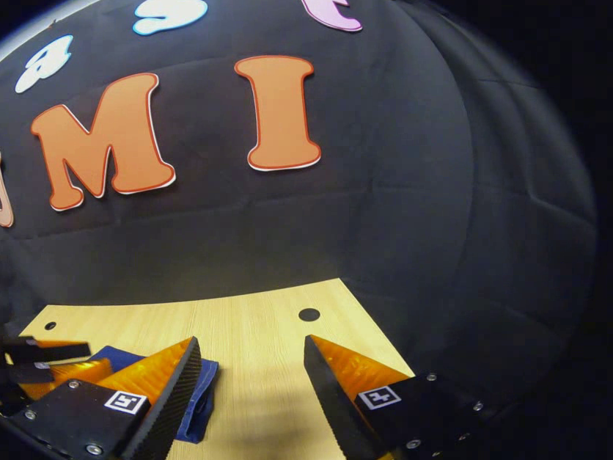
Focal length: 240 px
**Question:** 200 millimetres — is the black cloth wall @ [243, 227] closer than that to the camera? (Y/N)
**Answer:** N.

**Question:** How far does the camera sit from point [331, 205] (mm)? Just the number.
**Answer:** 566

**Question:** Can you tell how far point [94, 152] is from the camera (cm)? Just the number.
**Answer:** 32.2

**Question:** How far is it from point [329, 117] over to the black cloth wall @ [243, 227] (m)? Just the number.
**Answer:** 0.345

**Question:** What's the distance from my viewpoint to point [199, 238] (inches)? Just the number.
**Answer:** 20.3

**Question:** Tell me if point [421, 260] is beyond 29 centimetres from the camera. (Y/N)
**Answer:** Y.

